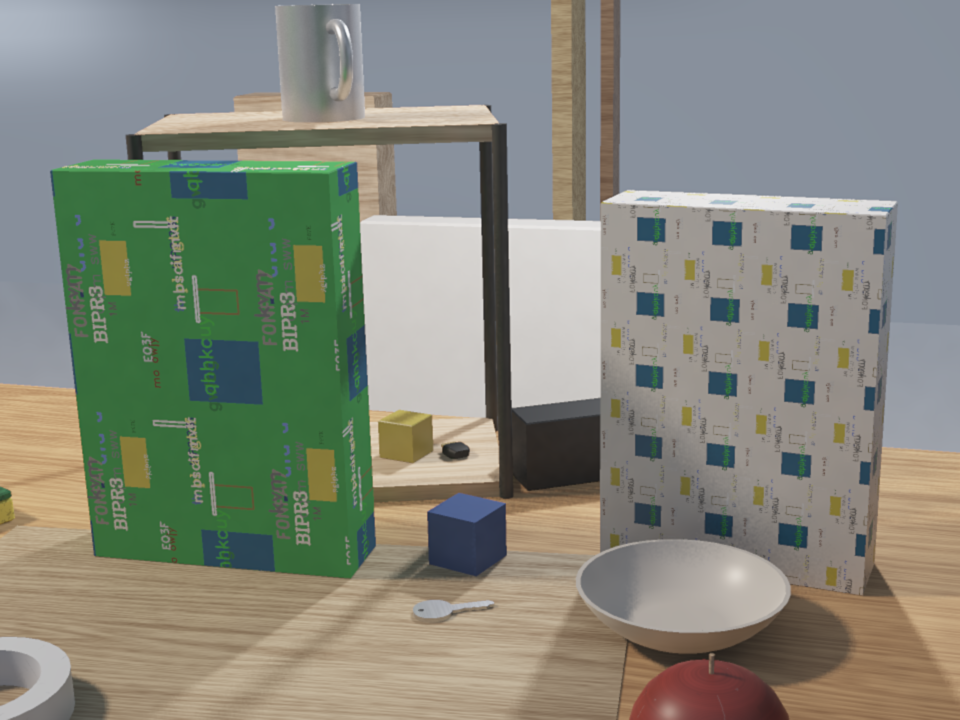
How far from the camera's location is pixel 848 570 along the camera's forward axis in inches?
34.80

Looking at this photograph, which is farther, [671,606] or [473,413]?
[473,413]

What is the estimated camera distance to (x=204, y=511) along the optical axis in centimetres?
94.1

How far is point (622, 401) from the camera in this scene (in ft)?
3.021

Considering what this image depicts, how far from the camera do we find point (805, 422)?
86.9 centimetres

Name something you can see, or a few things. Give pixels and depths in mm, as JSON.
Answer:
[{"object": "mug", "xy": [320, 62], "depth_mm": 1022}, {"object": "plug", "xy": [455, 450], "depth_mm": 1120}]

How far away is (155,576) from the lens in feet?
3.082

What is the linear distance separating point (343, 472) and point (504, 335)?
197 mm

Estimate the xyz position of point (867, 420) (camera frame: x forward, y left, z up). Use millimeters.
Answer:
(852, -254, -40)

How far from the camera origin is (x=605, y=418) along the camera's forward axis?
930mm

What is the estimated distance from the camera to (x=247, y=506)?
0.931 metres

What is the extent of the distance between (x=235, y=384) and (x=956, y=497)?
22.92 inches

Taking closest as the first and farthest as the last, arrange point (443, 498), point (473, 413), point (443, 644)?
point (443, 644)
point (443, 498)
point (473, 413)

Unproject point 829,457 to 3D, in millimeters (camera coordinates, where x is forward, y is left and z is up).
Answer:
(869, -234, -65)

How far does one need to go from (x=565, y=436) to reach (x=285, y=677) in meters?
0.367

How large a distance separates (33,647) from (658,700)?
0.391 metres

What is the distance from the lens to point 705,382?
35.09 inches

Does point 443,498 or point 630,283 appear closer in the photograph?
point 630,283
